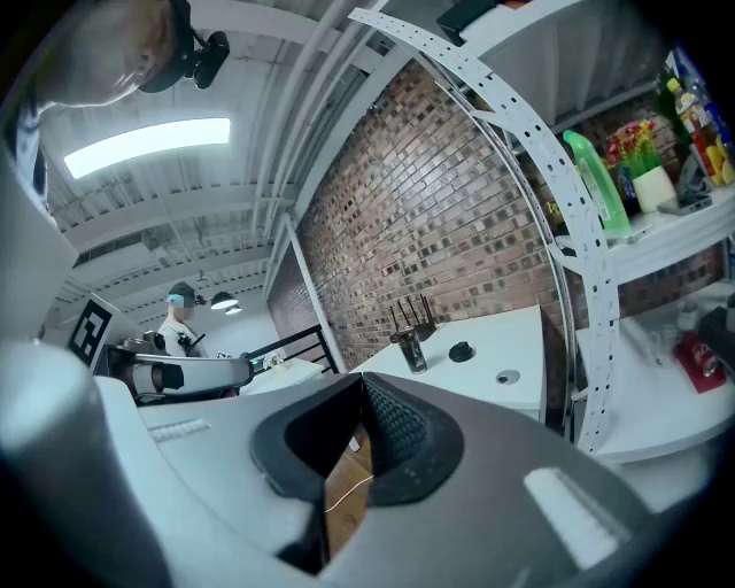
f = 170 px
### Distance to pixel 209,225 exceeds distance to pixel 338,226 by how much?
From the camera, pixel 209,225 is more distant than pixel 338,226 by 0.397 m.

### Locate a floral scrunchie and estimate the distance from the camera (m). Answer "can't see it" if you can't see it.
can't see it

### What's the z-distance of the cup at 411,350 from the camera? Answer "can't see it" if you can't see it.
The estimated depth of the cup at 411,350 from the camera is 0.586 m.

